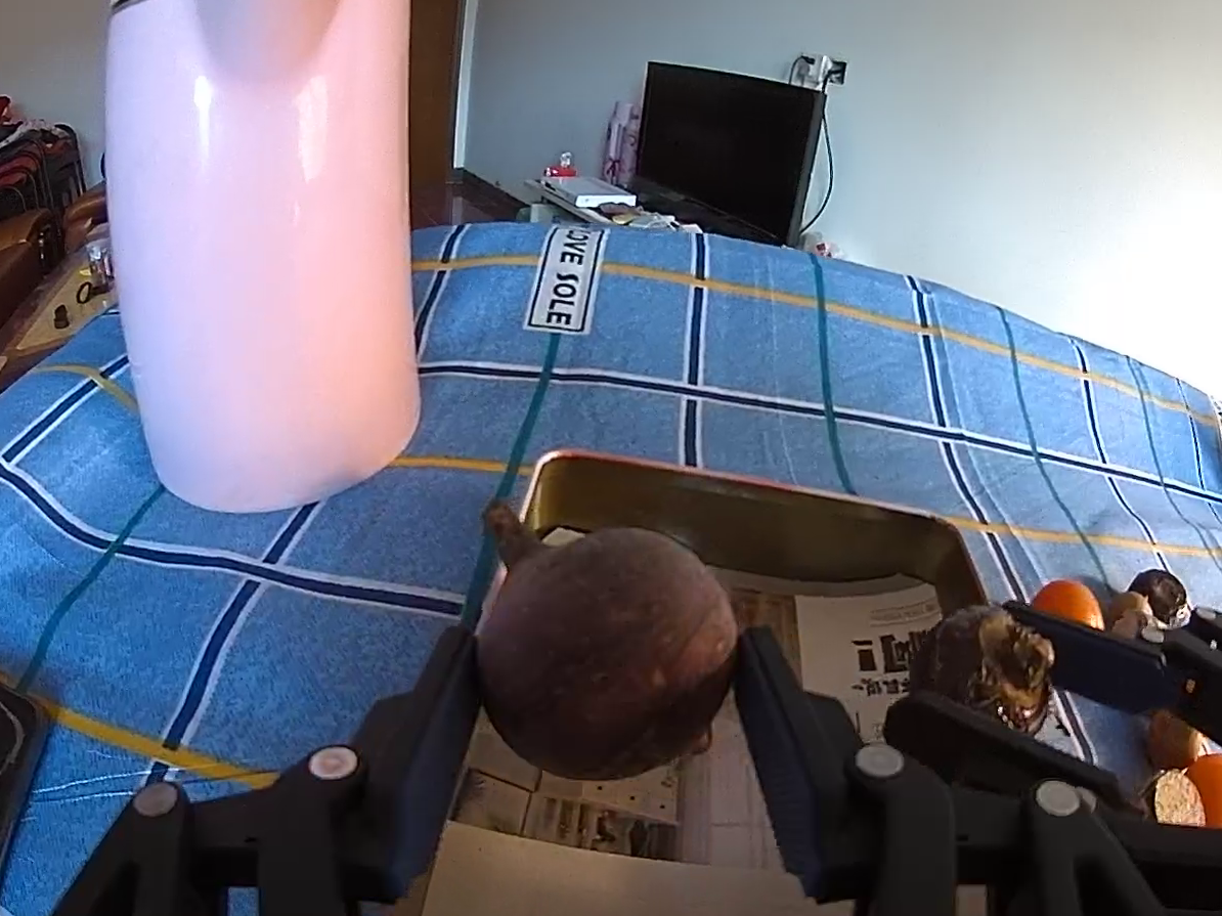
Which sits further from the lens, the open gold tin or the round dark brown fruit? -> open gold tin
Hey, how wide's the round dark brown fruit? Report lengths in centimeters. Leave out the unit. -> 4.5
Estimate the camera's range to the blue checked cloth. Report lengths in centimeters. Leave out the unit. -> 34.8
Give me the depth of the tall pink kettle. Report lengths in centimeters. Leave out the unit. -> 17.1
